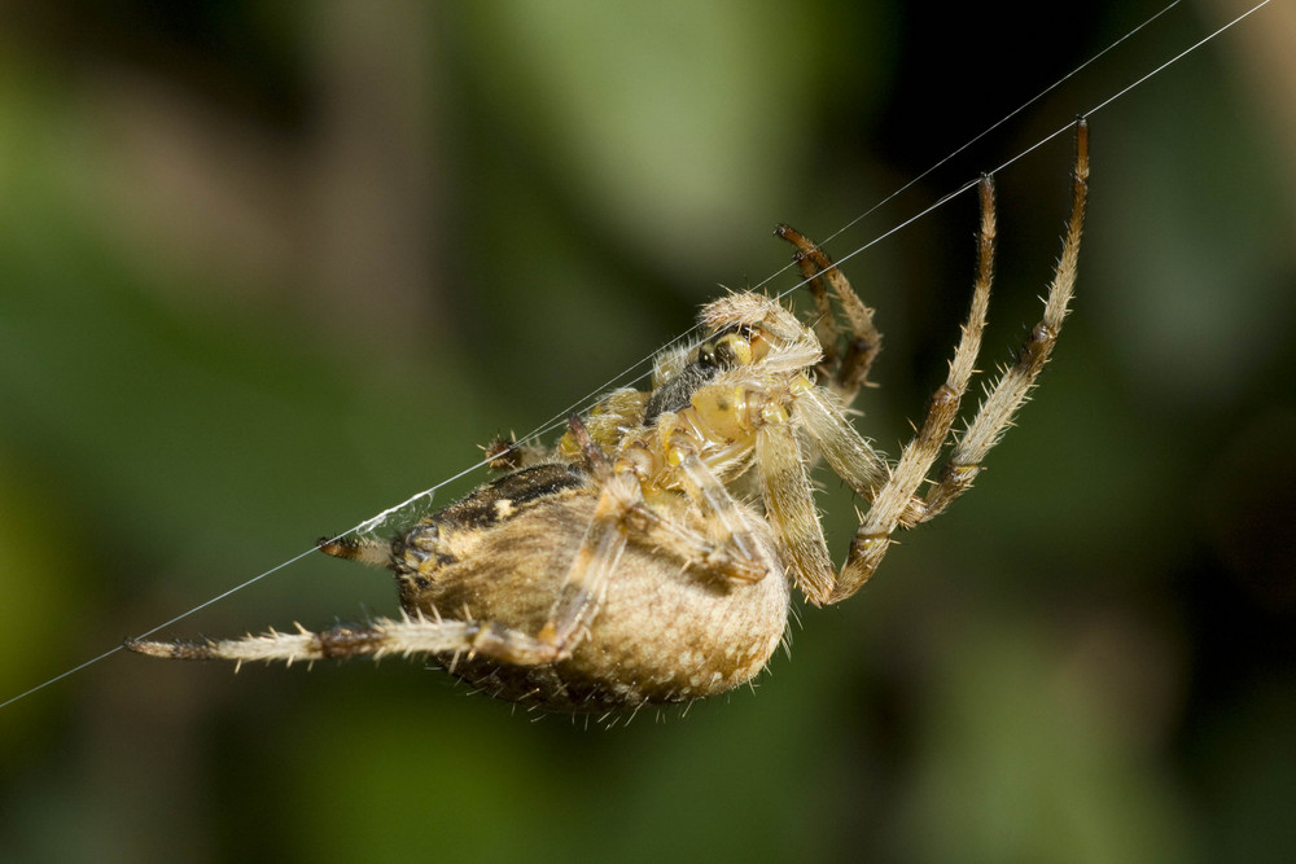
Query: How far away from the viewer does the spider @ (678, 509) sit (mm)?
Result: About 39mm.
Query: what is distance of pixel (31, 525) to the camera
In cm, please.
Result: About 4.8cm.
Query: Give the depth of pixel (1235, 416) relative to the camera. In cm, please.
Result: About 5.0cm.
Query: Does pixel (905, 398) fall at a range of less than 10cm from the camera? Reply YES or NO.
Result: YES.
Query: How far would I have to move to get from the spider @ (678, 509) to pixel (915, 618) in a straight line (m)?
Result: About 0.021m.
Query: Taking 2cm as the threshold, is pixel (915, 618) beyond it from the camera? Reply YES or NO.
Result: YES.
